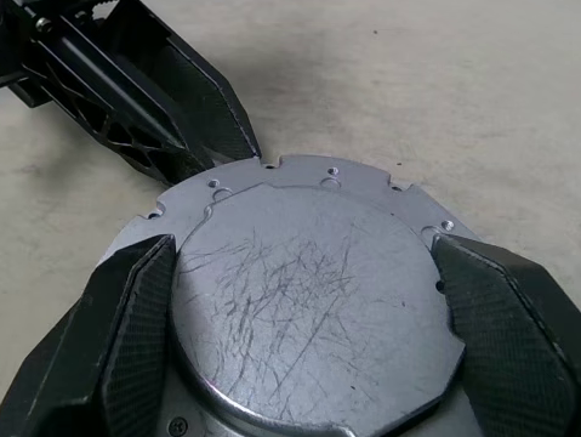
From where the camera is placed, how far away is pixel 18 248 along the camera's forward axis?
0.142 metres

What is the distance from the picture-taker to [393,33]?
245 millimetres

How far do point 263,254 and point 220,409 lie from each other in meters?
0.032

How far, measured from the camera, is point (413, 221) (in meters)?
0.113

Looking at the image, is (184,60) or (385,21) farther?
(385,21)

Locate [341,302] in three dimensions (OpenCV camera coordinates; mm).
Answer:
(9, 16, 93)

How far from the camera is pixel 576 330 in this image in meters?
0.069

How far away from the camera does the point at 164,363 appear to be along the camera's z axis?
3.32 inches

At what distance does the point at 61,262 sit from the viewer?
140 mm

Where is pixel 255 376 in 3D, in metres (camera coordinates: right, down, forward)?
(-0.006, 0.027, 0.081)

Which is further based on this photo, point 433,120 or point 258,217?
point 433,120

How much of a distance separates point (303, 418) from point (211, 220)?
4.6cm

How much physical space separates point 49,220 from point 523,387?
138 mm

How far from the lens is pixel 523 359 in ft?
0.234

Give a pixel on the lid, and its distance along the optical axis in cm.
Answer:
(314, 306), 9.2 cm

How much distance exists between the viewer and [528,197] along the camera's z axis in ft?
0.578

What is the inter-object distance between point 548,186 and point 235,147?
0.374 ft

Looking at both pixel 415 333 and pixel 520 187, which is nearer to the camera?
pixel 415 333
